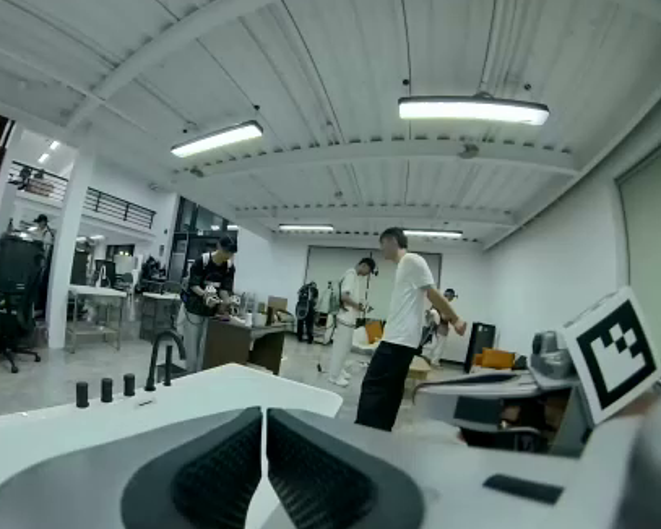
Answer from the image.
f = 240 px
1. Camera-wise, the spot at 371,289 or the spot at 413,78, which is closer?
The spot at 413,78 is the nearer one.
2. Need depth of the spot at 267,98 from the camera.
It's about 2.13 metres away.
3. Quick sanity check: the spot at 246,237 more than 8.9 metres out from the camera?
no
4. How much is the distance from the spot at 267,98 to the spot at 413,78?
It comes to 1.32 metres.
